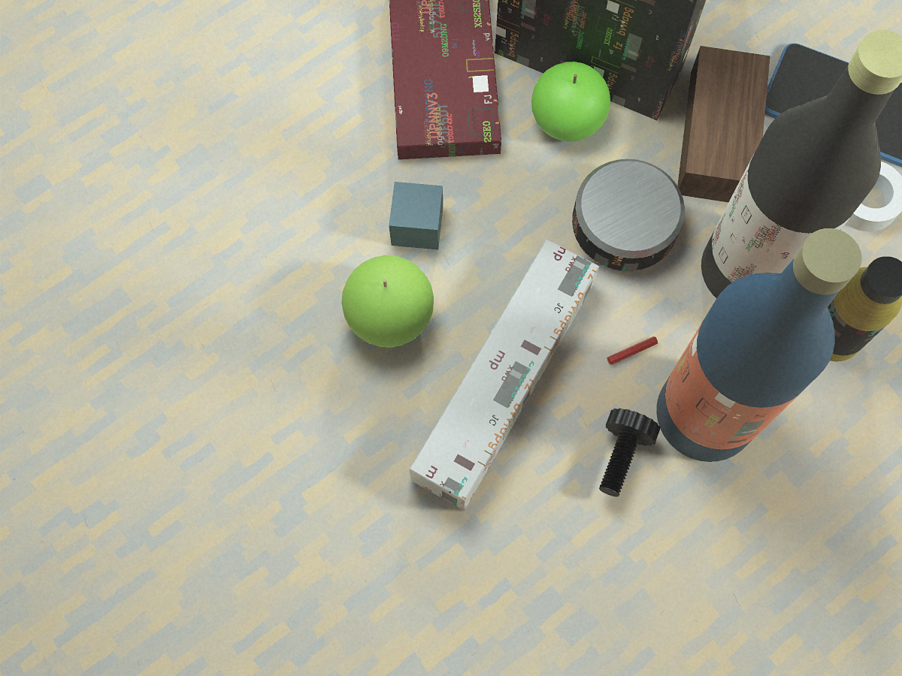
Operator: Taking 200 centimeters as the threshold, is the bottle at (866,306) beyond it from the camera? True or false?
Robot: false
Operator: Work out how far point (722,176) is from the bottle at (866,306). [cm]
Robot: 16.2 centimeters
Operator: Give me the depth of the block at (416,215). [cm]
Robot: 87.2 centimeters
